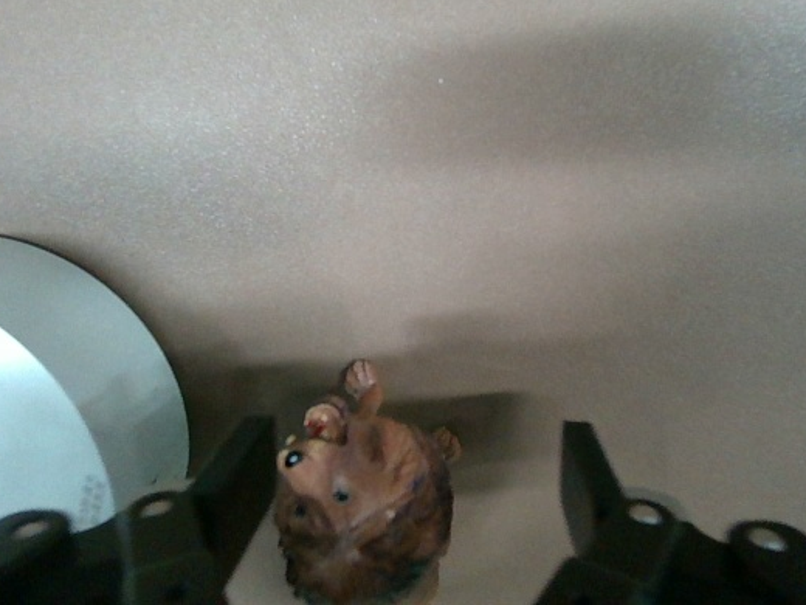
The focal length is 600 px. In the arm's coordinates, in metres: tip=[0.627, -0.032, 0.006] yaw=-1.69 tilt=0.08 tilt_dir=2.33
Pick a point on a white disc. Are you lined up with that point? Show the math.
White disc: at (50, 387)
Going straight down, the gripper lands at: (420, 457)
Offset right in the picture ≈ -0.080 m
Offset up in the picture ≈ 0.034 m
Picture right, in the arm's axes = (cos(yaw), sin(yaw)) = (cos(-1.69), sin(-1.69)) = (-0.119, -0.993)
Picture up, in the arm's axes = (-sin(yaw), cos(yaw)) = (0.993, -0.119)
Move = offset right × picture right + offset up × picture up = -0.080 × (-0.119, -0.993) + 0.034 × (0.993, -0.119) = (0.043, 0.075) m
Target = tip + move = (0.627, -0.032) + (0.043, 0.075) = (0.670, 0.043) m
Length of the move = √(0.043² + 0.075²) = 0.086 m
Lined up (within 0.02 m)? 0.086 ≥ 0.02, so no
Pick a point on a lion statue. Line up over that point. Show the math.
Lion statue: at (366, 504)
Going straight down, the gripper lands at: (420, 457)
Offset right in the picture ≈ -0.002 m
Offset up in the picture ≈ 0.024 m, ignoring height (the point only appears below the landing spot because of the viewpoint)
Picture right, in the arm's axes = (cos(yaw), sin(yaw)) = (cos(-1.69), sin(-1.69)) = (-0.119, -0.993)
Picture up, in the arm's axes = (-sin(yaw), cos(yaw)) = (0.993, -0.119)
Move = offset right × picture right + offset up × picture up = -0.002 × (-0.119, -0.993) + 0.024 × (0.993, -0.119) = (0.024, -0.001) m
Target = tip + move = (0.627, -0.032) + (0.024, -0.001) = (0.651, -0.033) m
Length of the move = √(0.024² + (-0.001)²) = 0.024 m
Lined up already (within 0.02 m)? 0.024 ≥ 0.02, so no
